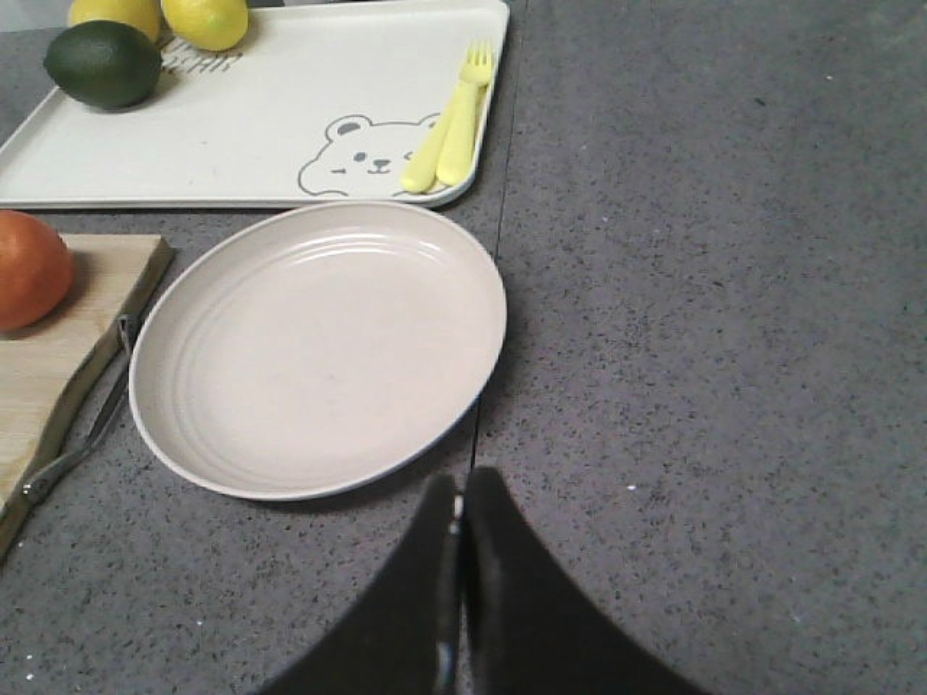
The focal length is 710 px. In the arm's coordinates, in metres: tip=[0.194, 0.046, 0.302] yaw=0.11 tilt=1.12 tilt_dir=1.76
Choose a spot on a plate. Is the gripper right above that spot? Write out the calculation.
Plate: pixel (316, 351)
Going straight down, the gripper lands: below the picture
Error right in the picture: about -0.116 m
Error up in the picture: about 0.205 m
Picture right, in the arm's axes = (cos(yaw), sin(yaw)) = (cos(0.11), sin(0.11)) = (0.994, 0.110)
Picture up, in the arm's axes = (-sin(yaw), cos(yaw)) = (-0.110, 0.994)
Move = error right * picture right + error up * picture up = -0.116 * (0.994, 0.110) + 0.205 * (-0.110, 0.994) = (-0.138, 0.191) m
New position = tip + move = (0.194, 0.046) + (-0.138, 0.191) = (0.056, 0.237) m
Distance to move = sqrt((-0.138)^2 + 0.191^2) = 0.236 m
Lined up (within 0.02 m)? 0.236 >= 0.02, so no
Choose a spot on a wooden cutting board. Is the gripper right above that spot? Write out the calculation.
Wooden cutting board: pixel (52, 361)
Going straight down, the gripper lands: below the picture
Error right in the picture: about -0.262 m
Error up in the picture: about 0.206 m
Picture right, in the arm's axes = (cos(yaw), sin(yaw)) = (cos(0.11), sin(0.11)) = (0.994, 0.110)
Picture up, in the arm's axes = (-sin(yaw), cos(yaw)) = (-0.110, 0.994)
Move = error right * picture right + error up * picture up = -0.262 * (0.994, 0.110) + 0.206 * (-0.110, 0.994) = (-0.283, 0.176) m
New position = tip + move = (0.194, 0.046) + (-0.283, 0.176) = (-0.089, 0.222) m
Distance to move = sqrt((-0.283)^2 + 0.176^2) = 0.333 m
Lined up (within 0.02 m)? 0.333 >= 0.02, so no
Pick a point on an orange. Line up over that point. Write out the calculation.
Orange: pixel (36, 268)
Going straight down, the gripper lands: below the picture
Error right in the picture: about -0.262 m
Error up in the picture: about 0.242 m
Picture right, in the arm's axes = (cos(yaw), sin(yaw)) = (cos(0.11), sin(0.11)) = (0.994, 0.110)
Picture up, in the arm's axes = (-sin(yaw), cos(yaw)) = (-0.110, 0.994)
Move = error right * picture right + error up * picture up = -0.262 * (0.994, 0.110) + 0.242 * (-0.110, 0.994) = (-0.287, 0.212) m
New position = tip + move = (0.194, 0.046) + (-0.287, 0.212) = (-0.093, 0.258) m
Distance to move = sqrt((-0.287)^2 + 0.212^2) = 0.357 m
Lined up before moving (within 0.02 m)? 0.357 >= 0.02, so no
